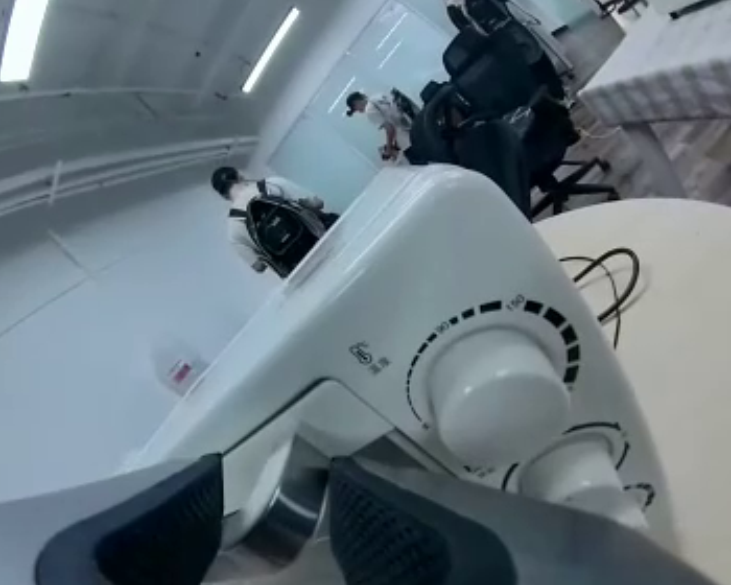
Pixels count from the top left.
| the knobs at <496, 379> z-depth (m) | 0.08 |
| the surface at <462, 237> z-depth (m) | 0.08 |
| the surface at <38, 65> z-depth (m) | 1.55 |
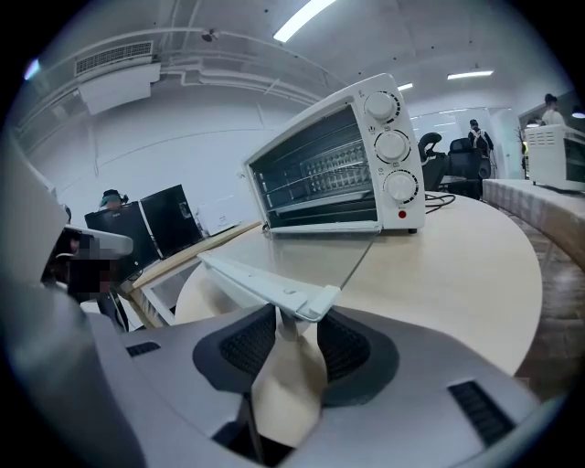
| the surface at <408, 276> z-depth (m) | 0.17 |
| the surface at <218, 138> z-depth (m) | 1.82 |
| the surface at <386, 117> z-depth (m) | 0.14 |
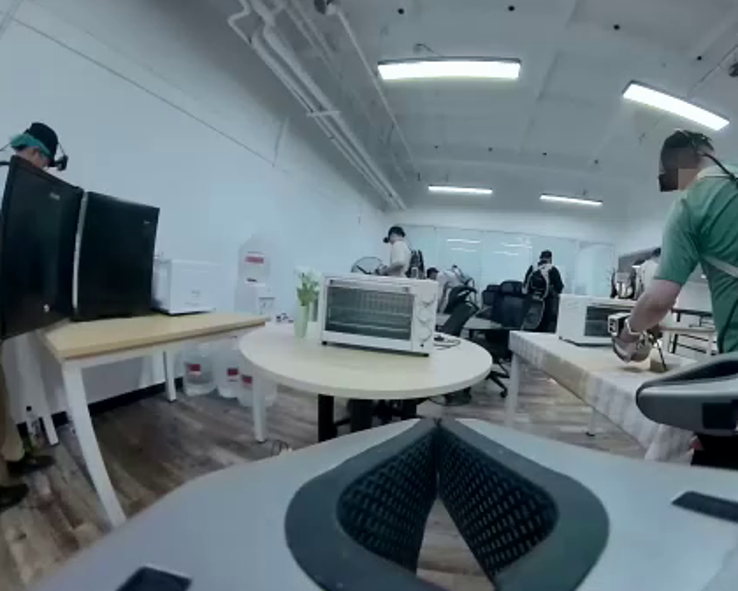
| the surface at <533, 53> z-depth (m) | 2.17 |
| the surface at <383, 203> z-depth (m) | 6.71 |
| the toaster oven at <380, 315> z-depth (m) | 1.03 |
